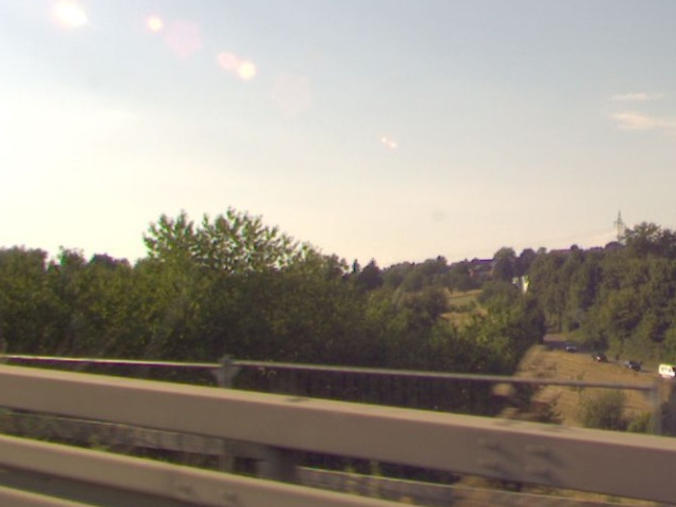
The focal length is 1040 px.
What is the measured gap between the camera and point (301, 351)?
42.6 metres

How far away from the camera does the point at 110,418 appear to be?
1540 inches

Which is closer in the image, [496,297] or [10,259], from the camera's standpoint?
[10,259]

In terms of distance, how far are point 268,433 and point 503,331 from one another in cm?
1108

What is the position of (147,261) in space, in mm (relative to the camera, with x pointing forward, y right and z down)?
(46626, -7865, 276)

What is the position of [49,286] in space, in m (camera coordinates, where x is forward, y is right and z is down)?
(38.77, -9.76, 1.09)

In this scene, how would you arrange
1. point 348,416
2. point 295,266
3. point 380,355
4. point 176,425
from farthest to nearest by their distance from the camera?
point 295,266 → point 380,355 → point 348,416 → point 176,425

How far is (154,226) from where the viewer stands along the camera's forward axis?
158 ft

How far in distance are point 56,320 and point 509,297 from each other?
62.7 ft

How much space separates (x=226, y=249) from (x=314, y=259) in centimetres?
438

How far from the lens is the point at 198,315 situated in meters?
40.4

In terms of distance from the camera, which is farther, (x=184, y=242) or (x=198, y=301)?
(x=184, y=242)

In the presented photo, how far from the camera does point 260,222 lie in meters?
48.5

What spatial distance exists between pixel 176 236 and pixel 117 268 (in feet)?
14.7

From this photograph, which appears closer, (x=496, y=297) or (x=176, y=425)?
(x=176, y=425)

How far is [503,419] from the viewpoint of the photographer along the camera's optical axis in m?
42.2

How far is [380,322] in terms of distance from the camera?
45.7 metres

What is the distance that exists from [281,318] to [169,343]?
24.0 feet

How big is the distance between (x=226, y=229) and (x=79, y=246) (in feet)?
27.8

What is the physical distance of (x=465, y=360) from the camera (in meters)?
45.1

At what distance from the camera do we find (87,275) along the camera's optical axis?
3975 centimetres

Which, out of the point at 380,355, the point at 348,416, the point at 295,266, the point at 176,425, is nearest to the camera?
the point at 176,425

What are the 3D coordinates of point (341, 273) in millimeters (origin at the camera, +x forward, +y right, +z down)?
(49662, 246, 860)
